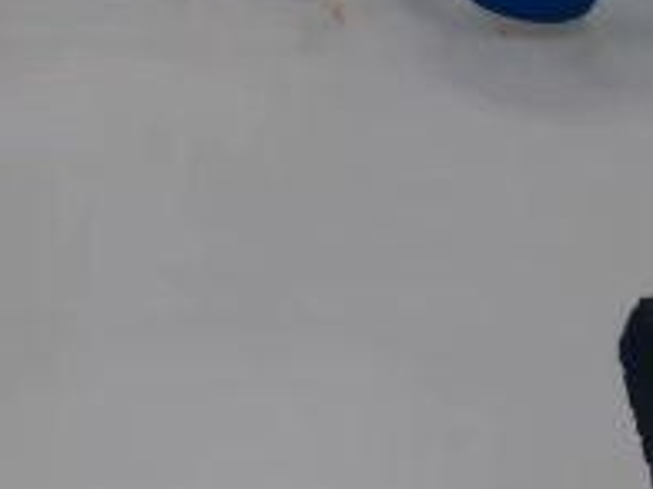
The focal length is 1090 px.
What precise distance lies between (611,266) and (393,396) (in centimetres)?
10.6

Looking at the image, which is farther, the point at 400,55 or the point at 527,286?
the point at 400,55

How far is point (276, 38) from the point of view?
0.495m

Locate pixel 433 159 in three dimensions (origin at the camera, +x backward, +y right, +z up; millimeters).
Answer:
(-432, 38, 31)

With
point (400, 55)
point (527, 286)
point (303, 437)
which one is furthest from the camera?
point (400, 55)

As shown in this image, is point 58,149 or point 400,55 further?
point 400,55

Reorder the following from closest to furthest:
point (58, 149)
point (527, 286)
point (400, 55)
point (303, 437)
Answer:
1. point (303, 437)
2. point (527, 286)
3. point (58, 149)
4. point (400, 55)

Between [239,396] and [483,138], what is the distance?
17.9 cm

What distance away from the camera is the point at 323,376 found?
1.071 ft

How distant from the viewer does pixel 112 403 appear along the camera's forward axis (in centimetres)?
30.4

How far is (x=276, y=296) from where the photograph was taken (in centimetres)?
35.2

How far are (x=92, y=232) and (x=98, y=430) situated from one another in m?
0.091

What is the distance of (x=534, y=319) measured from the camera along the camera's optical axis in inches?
14.22

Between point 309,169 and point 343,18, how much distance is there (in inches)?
5.01

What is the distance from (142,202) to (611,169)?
179mm

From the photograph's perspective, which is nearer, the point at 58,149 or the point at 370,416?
the point at 370,416

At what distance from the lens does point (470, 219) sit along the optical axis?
402 millimetres

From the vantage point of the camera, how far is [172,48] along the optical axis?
47.6 cm

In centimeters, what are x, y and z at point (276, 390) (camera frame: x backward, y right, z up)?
(-31.8, -1.5, -4.3)

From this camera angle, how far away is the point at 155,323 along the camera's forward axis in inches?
13.13

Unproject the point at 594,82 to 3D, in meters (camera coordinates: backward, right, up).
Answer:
(-0.496, 0.109, 0.066)

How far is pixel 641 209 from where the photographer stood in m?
0.421

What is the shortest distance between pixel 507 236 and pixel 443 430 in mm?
102
